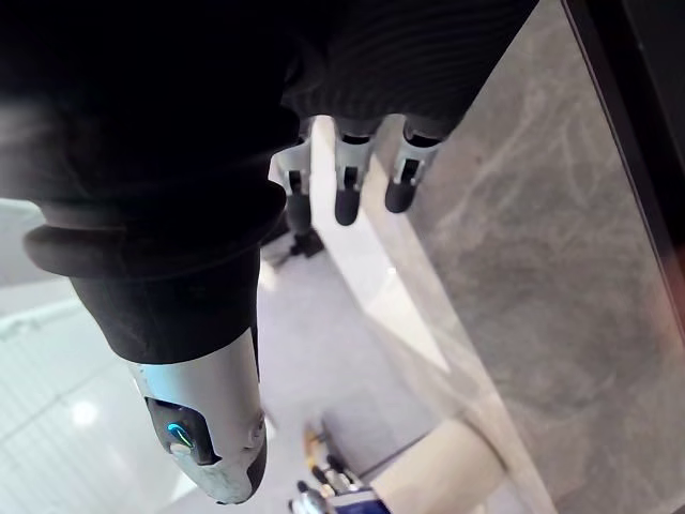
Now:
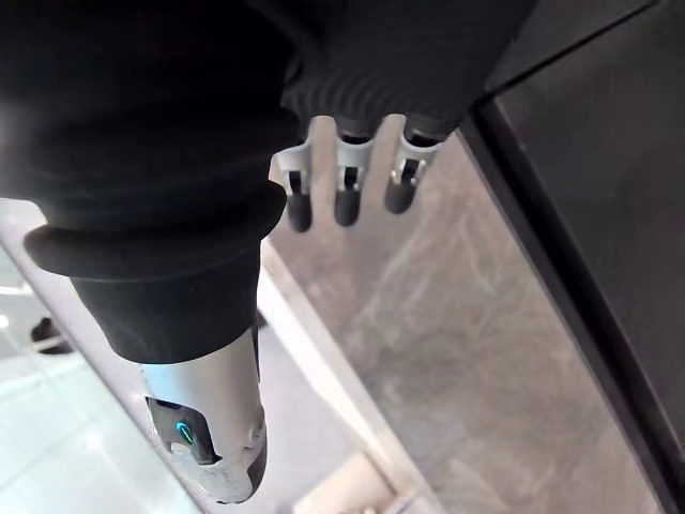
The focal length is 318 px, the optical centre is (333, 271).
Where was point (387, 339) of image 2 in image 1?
[470, 243]
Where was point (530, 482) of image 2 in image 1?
[587, 387]
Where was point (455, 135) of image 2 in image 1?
[570, 27]
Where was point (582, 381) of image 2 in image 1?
[658, 303]
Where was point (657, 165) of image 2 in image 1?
out of view
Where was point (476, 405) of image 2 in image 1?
[548, 313]
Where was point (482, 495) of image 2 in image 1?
[540, 391]
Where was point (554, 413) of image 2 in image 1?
[624, 330]
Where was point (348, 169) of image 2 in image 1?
on the gripper
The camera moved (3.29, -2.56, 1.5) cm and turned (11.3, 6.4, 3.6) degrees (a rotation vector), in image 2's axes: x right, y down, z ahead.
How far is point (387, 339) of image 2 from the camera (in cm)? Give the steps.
In image 1: (470, 243)
Lens distortion: small
Corrected for the turn = (470, 243) rotated by (-11.3, -6.4, -3.6) degrees = (430, 299)
Disparity in x = 430 - 387 = 43 px
Pixels from centre = 430 - 333 = 97 px
Depth = (focal length * move right - pixels from centre * move ahead) / disparity = (318 * 3.29 - 97 * 1.5) / 43 = (1046.22 - 145.5) / 43 = 900.72 / 43 = 20.9 cm
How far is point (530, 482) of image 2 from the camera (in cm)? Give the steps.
In image 1: (587, 387)
Lens distortion: small
Corrected for the turn = (587, 387) rotated by (-11.3, -6.4, -3.6) degrees = (561, 435)
Disparity in y = 435 - 482 = -47 px
Pixels from centre = 435 - 271 = 164 px
Depth = (focal length * move down - pixels from centre * move ahead) / disparity = (318 * (-2.56) - 164 * 1.5) / (-47) = (-814.08 - 246) / (-47) = -1060.08 / (-47) = 22.6 cm
